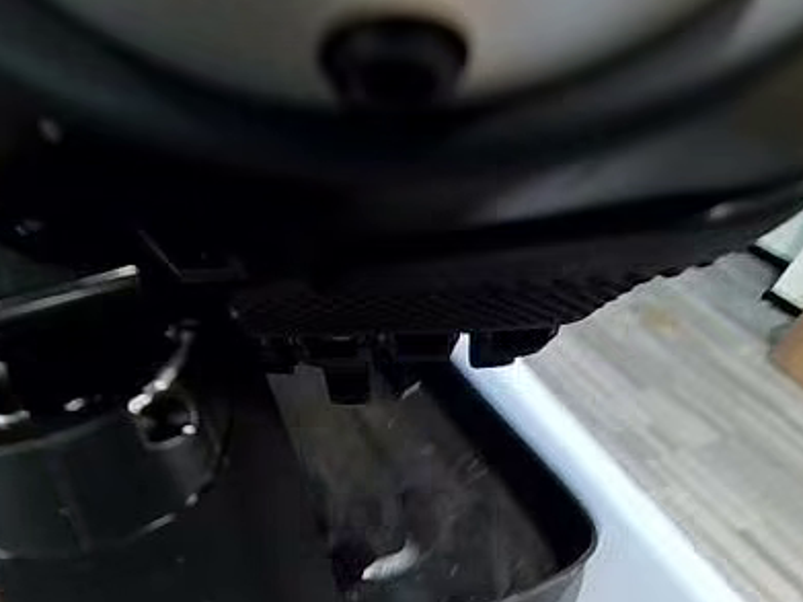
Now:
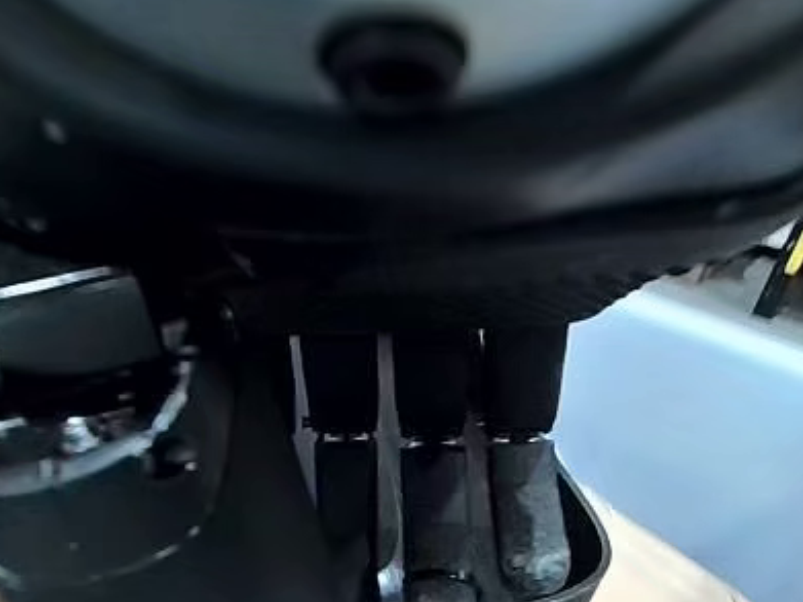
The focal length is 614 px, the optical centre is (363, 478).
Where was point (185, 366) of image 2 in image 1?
on the gripper
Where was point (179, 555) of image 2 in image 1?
on the gripper
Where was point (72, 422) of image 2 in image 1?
moved
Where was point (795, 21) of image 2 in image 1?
on the gripper
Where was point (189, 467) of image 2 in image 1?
on the gripper
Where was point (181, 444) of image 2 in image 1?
on the gripper
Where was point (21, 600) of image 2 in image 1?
on the gripper
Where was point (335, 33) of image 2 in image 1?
on the gripper
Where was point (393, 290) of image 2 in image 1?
on the gripper
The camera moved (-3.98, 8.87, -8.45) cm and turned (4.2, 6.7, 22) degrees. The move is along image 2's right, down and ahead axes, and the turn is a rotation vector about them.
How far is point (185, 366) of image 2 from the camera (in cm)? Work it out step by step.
Match in image 1: it moves with the camera, so can't triangulate
Depth by eye: about 6.1 cm
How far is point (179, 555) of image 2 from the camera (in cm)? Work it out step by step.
Match in image 1: it moves with the camera, so can't triangulate
Depth by eye: about 6.5 cm
